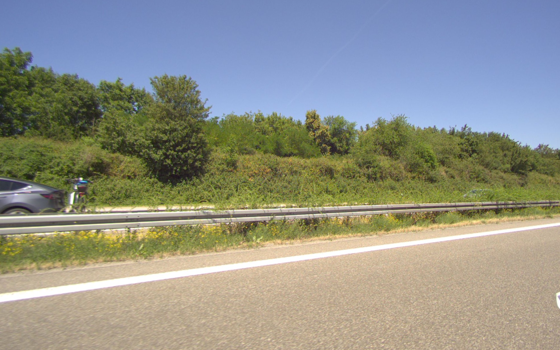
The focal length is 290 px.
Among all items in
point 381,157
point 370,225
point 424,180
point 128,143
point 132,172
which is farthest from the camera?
point 424,180

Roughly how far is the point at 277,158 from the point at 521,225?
26.8 meters

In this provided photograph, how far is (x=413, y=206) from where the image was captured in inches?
430

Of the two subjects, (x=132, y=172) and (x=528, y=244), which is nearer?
(x=528, y=244)

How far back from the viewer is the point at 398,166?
4524cm

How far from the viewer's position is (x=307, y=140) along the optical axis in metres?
45.7

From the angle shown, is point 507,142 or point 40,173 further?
point 507,142

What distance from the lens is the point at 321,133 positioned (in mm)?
48836

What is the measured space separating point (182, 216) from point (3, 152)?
25421 mm

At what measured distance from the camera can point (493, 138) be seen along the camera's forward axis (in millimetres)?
68943

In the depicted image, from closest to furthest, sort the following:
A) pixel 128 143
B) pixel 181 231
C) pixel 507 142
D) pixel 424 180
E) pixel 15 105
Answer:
pixel 181 231
pixel 128 143
pixel 15 105
pixel 424 180
pixel 507 142

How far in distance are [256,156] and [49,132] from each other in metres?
21.1

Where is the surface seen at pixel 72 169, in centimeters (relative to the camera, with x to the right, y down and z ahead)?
(-1727, -41, 2489)

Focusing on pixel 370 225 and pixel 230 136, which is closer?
pixel 370 225

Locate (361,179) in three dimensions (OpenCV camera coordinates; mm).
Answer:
(11291, 615, 40743)

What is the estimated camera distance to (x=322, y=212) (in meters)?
8.85

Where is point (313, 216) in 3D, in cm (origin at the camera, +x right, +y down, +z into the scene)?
(102, 118, 885)

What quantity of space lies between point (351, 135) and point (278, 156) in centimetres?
1732

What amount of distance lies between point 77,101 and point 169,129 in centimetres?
1796

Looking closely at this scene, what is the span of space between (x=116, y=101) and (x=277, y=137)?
71.6ft

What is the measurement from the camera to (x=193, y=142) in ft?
96.3

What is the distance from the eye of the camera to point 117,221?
6.32 metres

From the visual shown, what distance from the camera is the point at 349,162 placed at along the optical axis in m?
40.9
